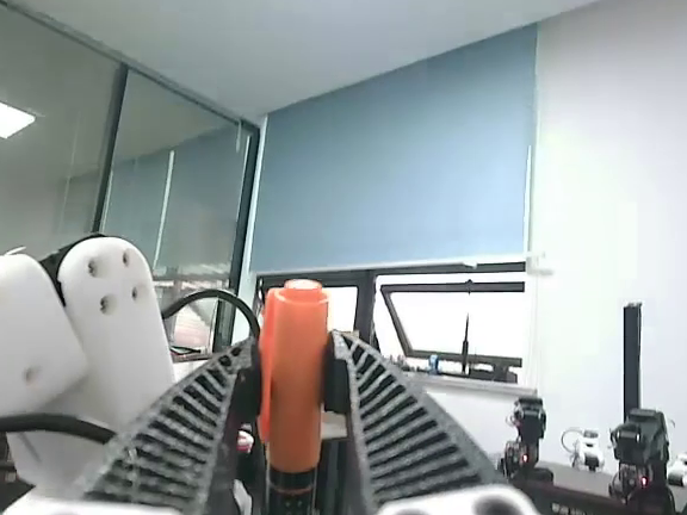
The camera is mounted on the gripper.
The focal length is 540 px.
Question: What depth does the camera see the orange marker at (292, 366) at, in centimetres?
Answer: 13.1 cm

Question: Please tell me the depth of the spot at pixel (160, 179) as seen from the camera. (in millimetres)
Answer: 3221 mm

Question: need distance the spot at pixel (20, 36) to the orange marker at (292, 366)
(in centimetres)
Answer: 324.8 cm

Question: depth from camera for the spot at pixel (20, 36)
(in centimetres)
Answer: 269.4 cm

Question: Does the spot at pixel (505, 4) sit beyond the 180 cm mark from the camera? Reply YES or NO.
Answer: YES

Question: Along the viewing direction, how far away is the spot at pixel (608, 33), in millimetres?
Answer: 2188 mm

